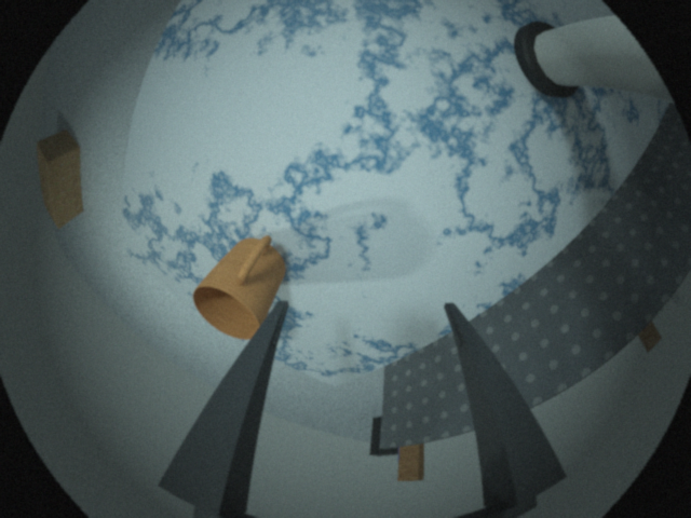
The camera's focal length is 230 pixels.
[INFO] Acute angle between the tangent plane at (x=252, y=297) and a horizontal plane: 89°
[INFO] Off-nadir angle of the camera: 36°
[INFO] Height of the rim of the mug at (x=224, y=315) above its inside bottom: 9.4 cm
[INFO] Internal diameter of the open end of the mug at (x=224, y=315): 8.9 cm
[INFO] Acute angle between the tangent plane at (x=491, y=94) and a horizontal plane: 0°
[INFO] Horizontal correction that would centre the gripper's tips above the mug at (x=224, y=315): 17.8 cm
